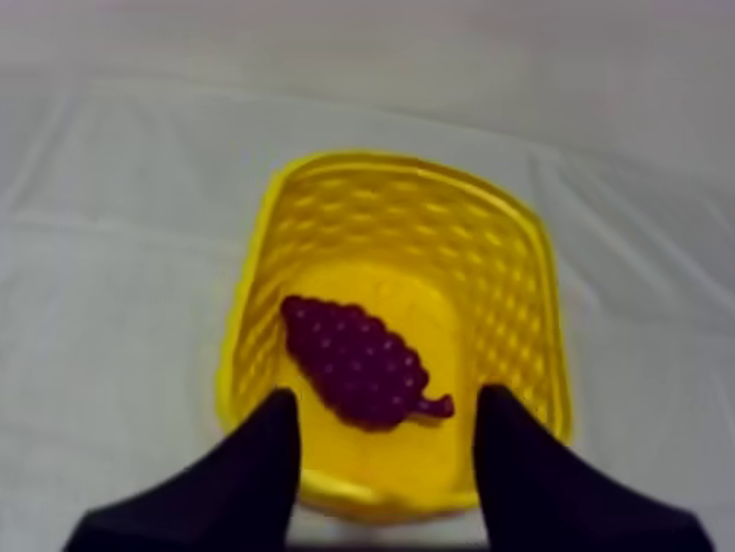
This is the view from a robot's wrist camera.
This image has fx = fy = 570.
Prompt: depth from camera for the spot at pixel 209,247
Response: roughly 41.7 centimeters

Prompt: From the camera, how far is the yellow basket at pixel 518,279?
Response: roughly 36.7 centimeters

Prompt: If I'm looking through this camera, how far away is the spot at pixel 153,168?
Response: roughly 44.8 centimeters

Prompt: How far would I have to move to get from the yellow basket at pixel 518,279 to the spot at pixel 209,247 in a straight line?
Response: roughly 22.5 centimeters

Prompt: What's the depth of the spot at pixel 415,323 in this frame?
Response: roughly 41.3 centimeters

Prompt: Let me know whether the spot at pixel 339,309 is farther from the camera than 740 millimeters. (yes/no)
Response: no

